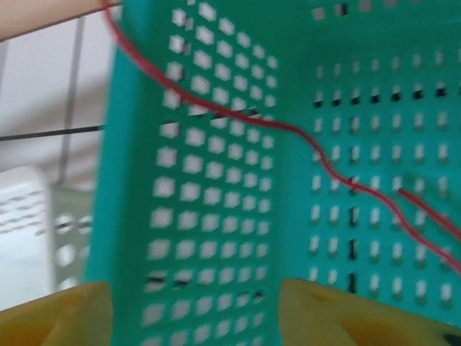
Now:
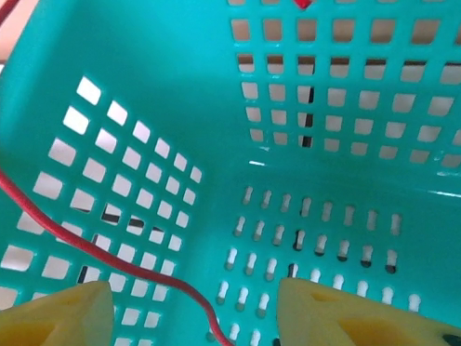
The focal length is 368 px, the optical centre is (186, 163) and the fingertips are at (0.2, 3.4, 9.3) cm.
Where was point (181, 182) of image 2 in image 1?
[263, 69]
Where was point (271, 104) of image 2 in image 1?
out of view
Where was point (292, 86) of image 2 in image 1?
out of view
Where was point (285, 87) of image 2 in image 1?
out of view
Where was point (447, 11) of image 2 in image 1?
out of view
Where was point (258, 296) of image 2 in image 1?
[349, 149]
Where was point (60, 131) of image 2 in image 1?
[172, 29]
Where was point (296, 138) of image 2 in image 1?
[355, 4]
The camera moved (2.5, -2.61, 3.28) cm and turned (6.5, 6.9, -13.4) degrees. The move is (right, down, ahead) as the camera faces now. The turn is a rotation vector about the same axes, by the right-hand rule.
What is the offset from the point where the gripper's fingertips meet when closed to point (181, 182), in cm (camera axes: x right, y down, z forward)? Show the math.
Same point in image 1: (263, 69)
Lens distortion: small
Corrected for the turn = (263, 69) rotated by (-6.5, -6.9, 13.4) degrees = (231, 128)
Shift in y = 128 − 182 = -54 px
Pixels from centre = 128 − 163 = -35 px
Depth = (focal length × move down − pixels from centre × move ahead) ÷ shift = (368 × (-2.61) − (-35) × 3.28) ÷ (-54) = (-960.48 − (-114.8)) ÷ (-54) = -845.68 ÷ (-54) = 15.7 cm
Right of the camera = (x − centre x) × depth ÷ focal length = (181 − 186) × 15.7 ÷ 368 = -0.2 cm
Down from the camera = (y − centre y) × depth ÷ focal length = (182 − 163) × 15.7 ÷ 368 = 0.8 cm
From the fingertips = (right, down, depth) − fingertips = (-0.2, 0.8, 15.7) − (0.2, 3.4, 9.3) = (-0.4, -2.6, 6.4) cm
Between the fingers? no
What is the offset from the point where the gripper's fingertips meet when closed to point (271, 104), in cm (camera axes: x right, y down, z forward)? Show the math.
Same point in image 1: out of view, so can't triangulate
Depth ≈ 14.0 cm
Right of the camera = (x − centre x) × depth ÷ focal length = (271 − 186) × 14.0 ÷ 368 = 3.2 cm
Down from the camera = (y − centre y) × depth ÷ focal length = (104 − 163) × 14.0 ÷ 368 = -2.2 cm
From the fingertips = (right, down, depth) − fingertips = (3.2, -2.2, 14.0) − (0.2, 3.4, 9.3) = (3.0, -5.6, 4.7) cm
Between the fingers? no
